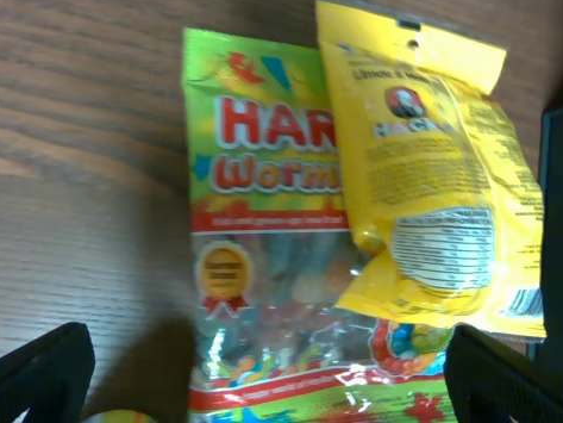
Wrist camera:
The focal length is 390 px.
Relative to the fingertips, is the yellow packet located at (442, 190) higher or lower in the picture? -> The yellow packet located at (442, 190) is higher in the picture.
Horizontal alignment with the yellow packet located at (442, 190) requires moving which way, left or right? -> Should be right.
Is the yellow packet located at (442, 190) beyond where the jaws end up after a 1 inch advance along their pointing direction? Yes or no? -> Yes.
